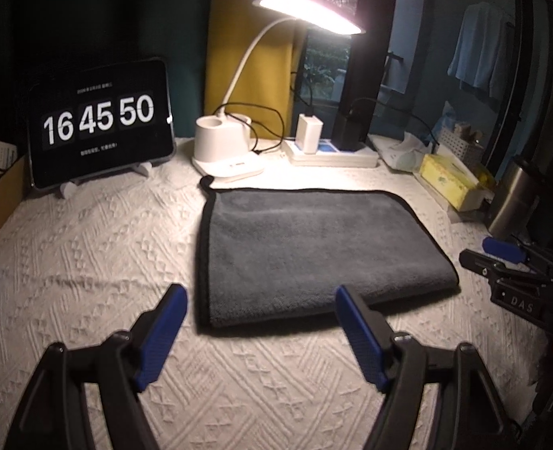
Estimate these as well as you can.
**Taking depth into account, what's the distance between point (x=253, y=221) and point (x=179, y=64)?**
approx 31.0 centimetres

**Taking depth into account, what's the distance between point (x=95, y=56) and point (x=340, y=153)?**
approx 48.3 centimetres

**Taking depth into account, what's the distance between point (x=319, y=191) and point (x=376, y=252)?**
approx 12.8 centimetres

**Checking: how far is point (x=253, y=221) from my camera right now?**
Around 27.3 centimetres.

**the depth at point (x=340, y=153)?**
Estimated at 43.8 centimetres.

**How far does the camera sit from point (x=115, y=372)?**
I'd estimate 5.2 centimetres.

